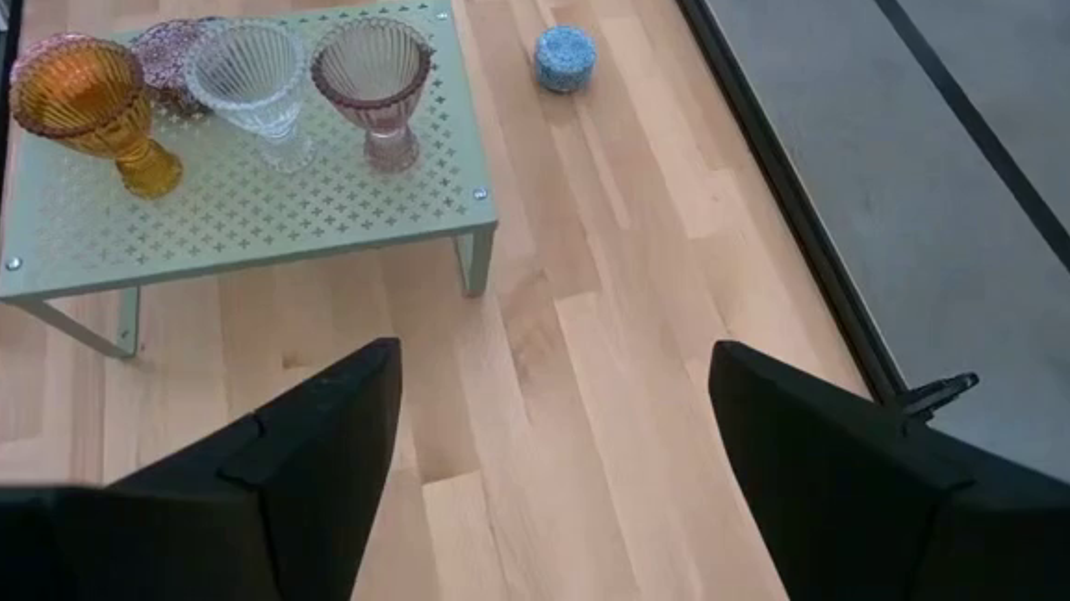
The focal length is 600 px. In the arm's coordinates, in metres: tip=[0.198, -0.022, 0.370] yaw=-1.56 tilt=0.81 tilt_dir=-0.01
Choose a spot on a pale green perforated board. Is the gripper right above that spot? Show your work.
Pale green perforated board: at (95, 240)
Going straight down, the gripper lands at: (508, 511)
Offset right in the image ≈ -0.272 m
Offset up in the image ≈ 0.153 m
Image right, in the arm's axes = (cos(yaw), sin(yaw)) = (cos(-1.56), sin(-1.56)) = (0.011, -1.000)
Image up, in the arm's axes = (-sin(yaw), cos(yaw)) = (1.000, 0.011)
Move = offset right * image right + offset up * image up = -0.272 * (0.011, -1.000) + 0.153 * (1.000, 0.011) = (0.150, 0.274) m
Goal = tip + move = (0.198, -0.022) + (0.150, 0.274) = (0.348, 0.252) m
Distance to move = sqrt(0.150^2 + 0.274^2) = 0.312 m
Lined up (within 0.02 m)? 0.312 >= 0.02, so no
